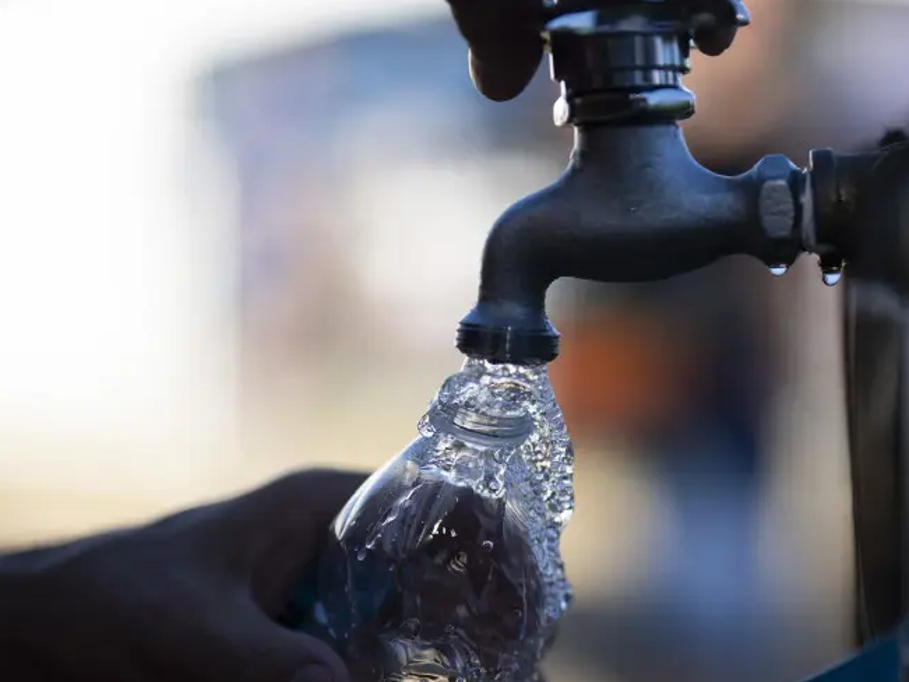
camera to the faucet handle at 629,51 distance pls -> approximately 67.1 centimeters
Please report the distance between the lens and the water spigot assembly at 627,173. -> approximately 68.8 centimeters
